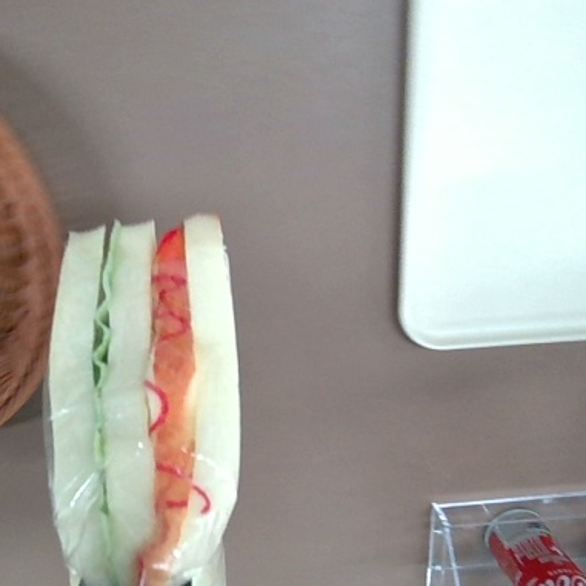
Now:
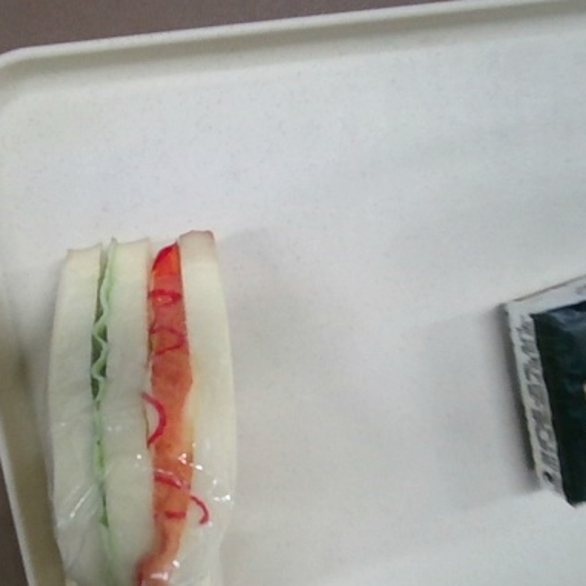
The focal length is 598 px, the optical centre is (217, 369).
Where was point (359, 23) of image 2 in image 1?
out of view
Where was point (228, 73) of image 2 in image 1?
out of view
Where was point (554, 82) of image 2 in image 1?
out of view
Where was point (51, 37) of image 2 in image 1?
out of view
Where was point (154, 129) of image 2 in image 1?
out of view
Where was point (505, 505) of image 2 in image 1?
out of view
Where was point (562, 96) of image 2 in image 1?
out of view
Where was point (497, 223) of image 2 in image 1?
out of view
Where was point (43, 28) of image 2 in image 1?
out of view
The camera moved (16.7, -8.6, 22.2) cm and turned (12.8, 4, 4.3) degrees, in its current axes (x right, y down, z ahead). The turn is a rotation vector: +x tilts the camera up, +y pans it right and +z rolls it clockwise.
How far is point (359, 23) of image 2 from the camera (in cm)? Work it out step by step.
Match in image 1: out of view, so can't triangulate
Depth by eye: about 19.3 cm
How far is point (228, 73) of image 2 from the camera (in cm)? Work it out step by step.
Match in image 1: out of view, so can't triangulate
Depth by eye: about 19.6 cm
